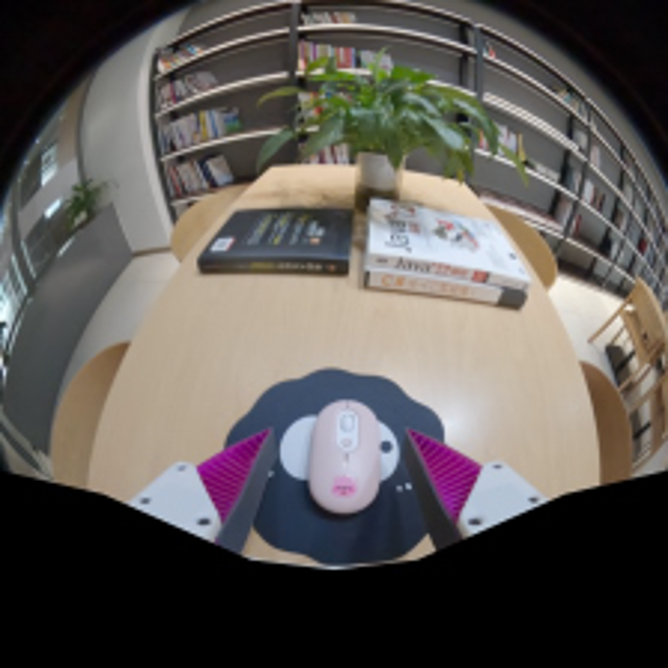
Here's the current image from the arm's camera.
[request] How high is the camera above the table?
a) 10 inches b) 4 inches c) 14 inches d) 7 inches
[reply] a) 10 inches
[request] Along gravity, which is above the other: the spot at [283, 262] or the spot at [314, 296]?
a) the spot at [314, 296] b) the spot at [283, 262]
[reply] b) the spot at [283, 262]
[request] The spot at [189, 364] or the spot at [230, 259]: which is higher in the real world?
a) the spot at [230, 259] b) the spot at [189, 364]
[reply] a) the spot at [230, 259]
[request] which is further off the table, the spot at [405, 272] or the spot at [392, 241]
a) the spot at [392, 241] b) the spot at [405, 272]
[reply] a) the spot at [392, 241]
